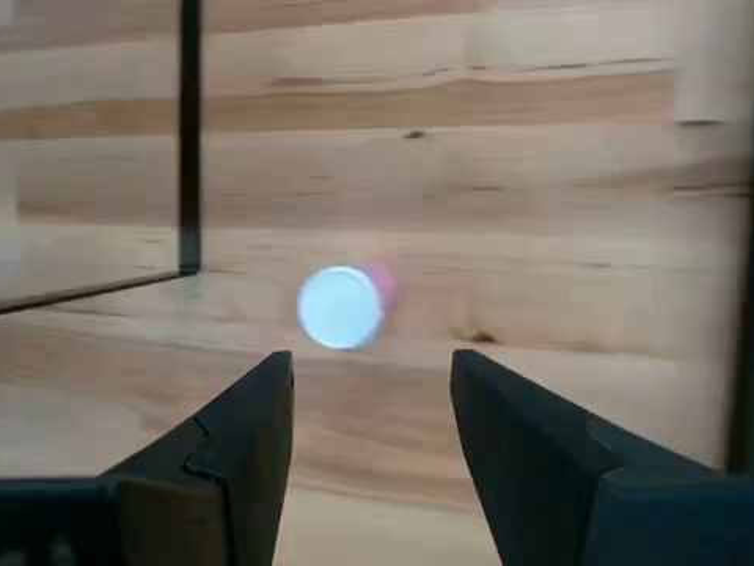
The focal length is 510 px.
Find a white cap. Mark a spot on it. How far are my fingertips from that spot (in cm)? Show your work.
Where the fingertips would meet: at (381, 370), depth ≈ 10.9 cm
White cap: at (341, 313), depth ≈ 16.8 cm
Ahead = object depth − fingertip depth = 16.8 − 10.9 = 5.9 cm
Right of the fingertips ≈ -0.7 cm
Down from the fingertips ≈ -0.9 cm
Total distance = √(ahead² + right² + down²) = √(5.9² + (-0.7)² + (-0.9)²) = 6.0 cm
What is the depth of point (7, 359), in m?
0.287
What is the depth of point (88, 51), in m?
0.257
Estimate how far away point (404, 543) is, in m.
0.236
